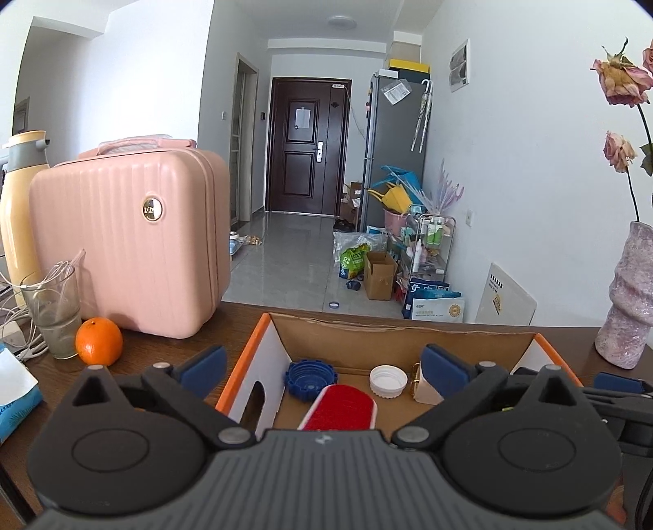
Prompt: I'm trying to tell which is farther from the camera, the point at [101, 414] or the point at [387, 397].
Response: The point at [387, 397].

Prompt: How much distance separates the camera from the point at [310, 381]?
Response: About 29.6 centimeters.

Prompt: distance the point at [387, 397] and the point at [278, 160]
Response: About 449.0 centimeters.

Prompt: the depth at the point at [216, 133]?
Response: About 257.5 centimeters.

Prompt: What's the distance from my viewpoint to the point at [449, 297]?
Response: About 162.9 centimeters.

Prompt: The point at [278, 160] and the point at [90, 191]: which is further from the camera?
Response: The point at [278, 160].

